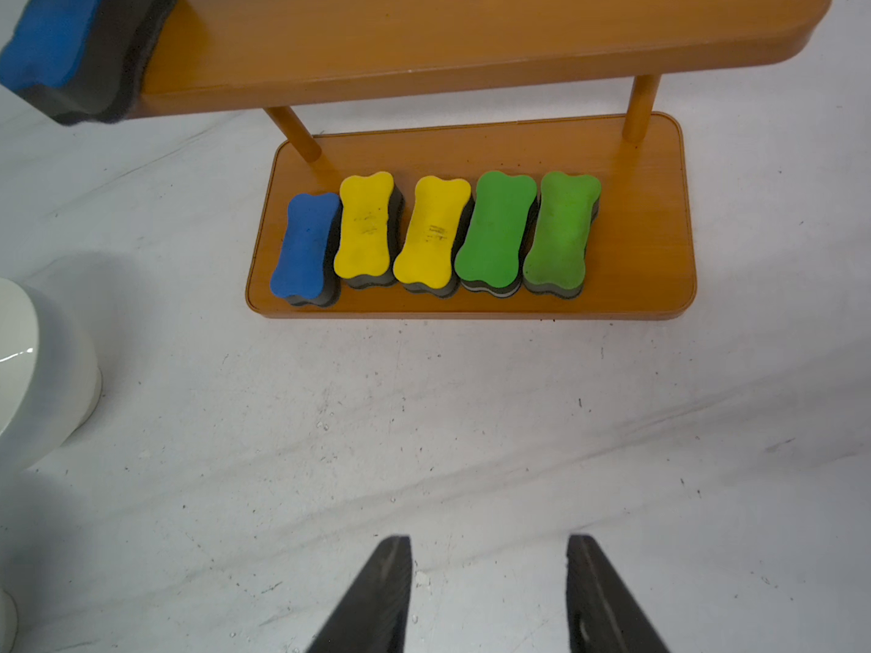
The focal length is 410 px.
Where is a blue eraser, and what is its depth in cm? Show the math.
Position in the image: (304, 282)
Edges: (304, 305), (307, 194)
Apparent span = sqrt((307 - 304)^2 + (305 - 194)^2) = 111 px
Actual span ≈ 7.5 cm
Depth = focal length * actual span / apparent span = 410 * 7.5 / 111 = 27.7 cm
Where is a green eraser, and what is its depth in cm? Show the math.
Position in the image: (504, 195)
Edges: (483, 290), (509, 175)
Apparent span = sqrt((509 - 483)^2 + (290 - 175)^2) = 118 px
Actual span ≈ 7.2 cm
Depth = focal length * actual span / apparent span = 410 * 7.2 / 118 = 25.0 cm
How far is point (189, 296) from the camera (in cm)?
30.7
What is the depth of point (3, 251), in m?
0.35
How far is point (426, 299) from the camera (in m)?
0.27
